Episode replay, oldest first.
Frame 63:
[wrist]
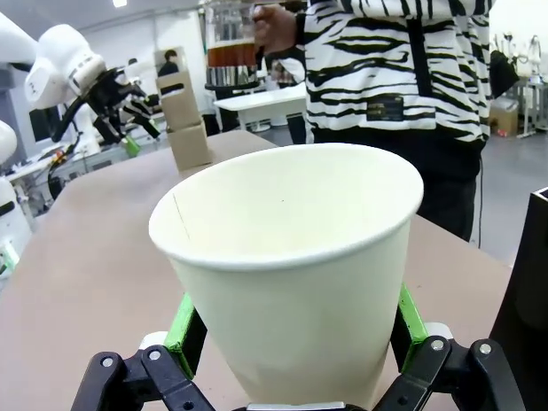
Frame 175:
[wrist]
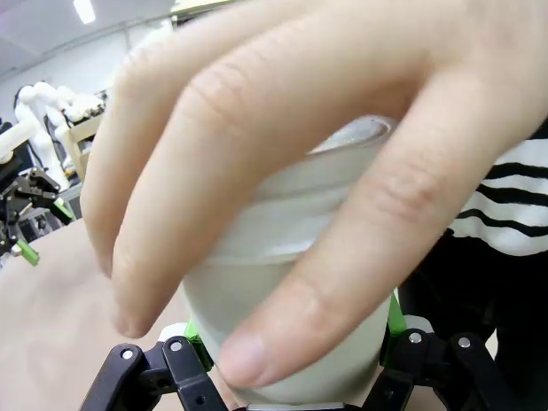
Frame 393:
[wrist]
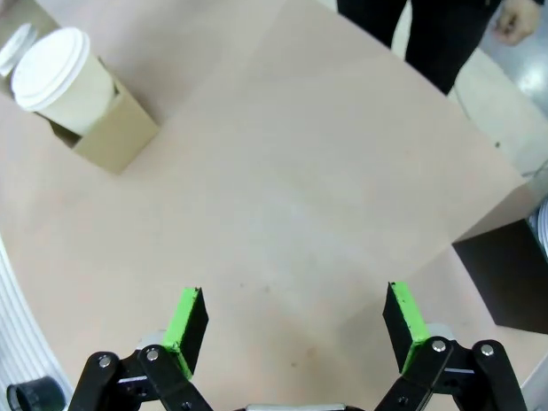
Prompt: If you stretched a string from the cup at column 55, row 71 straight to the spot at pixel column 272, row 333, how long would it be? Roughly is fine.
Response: Approximately 1 ft.

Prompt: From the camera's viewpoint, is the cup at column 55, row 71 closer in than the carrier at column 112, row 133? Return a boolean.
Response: True

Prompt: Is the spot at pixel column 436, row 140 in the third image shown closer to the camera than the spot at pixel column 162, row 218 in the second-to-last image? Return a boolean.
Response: False

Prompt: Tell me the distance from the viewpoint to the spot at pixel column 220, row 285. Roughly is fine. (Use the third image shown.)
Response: Approximately 1 ft.

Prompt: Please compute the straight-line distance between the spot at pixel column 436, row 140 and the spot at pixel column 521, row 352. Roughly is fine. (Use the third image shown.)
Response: Approximately 1 ft.

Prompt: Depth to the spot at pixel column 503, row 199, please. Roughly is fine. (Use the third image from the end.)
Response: Approximately 7 ft.

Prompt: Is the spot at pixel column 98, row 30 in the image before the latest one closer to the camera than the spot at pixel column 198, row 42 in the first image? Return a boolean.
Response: True

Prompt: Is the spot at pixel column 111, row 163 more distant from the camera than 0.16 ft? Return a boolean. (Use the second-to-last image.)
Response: True

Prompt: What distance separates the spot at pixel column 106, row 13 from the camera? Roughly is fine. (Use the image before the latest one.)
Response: Approximately 13 ft.

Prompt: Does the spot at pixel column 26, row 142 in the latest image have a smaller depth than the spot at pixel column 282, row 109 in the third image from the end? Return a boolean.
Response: True

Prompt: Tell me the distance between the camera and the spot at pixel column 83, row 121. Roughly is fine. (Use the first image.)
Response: Approximately 6 ft.

